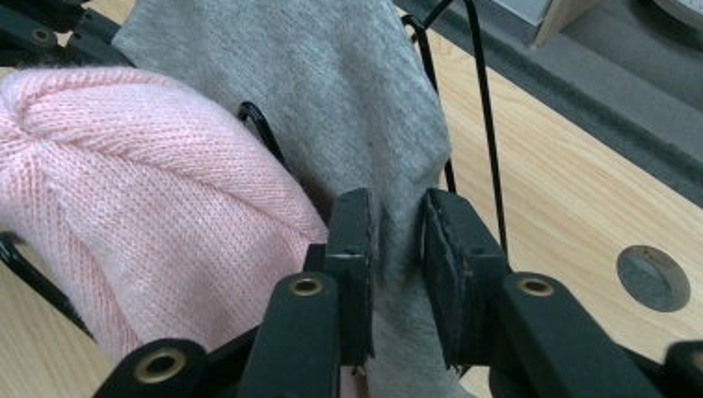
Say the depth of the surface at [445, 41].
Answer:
16.0 in.
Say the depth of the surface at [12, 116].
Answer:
3.4 in.
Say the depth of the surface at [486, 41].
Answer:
52.3 in.
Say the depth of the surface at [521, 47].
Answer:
51.9 in.
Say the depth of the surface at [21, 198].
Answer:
3.4 in.
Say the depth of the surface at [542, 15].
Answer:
49.0 in.
